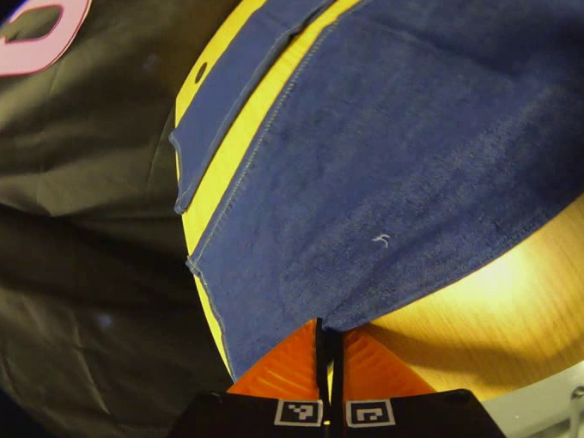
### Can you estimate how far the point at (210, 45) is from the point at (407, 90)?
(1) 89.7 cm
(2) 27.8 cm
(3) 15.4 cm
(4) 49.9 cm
(4)

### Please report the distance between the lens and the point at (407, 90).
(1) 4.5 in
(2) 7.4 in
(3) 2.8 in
(1)

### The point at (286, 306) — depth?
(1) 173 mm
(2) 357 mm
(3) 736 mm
(1)

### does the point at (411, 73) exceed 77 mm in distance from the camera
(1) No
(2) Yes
(2)

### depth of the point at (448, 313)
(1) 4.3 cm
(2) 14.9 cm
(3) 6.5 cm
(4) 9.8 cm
(4)

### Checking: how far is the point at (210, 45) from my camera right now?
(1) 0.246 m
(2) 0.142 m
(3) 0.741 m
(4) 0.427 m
(4)

